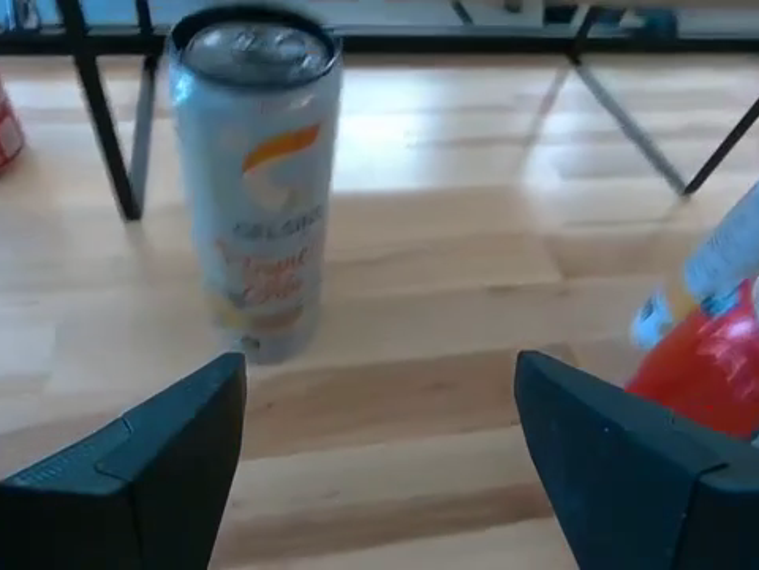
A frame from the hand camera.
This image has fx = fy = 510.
From fingertips to the slim silver can, what's the distance? I need it in centimeters. Digits only. -> 9.1
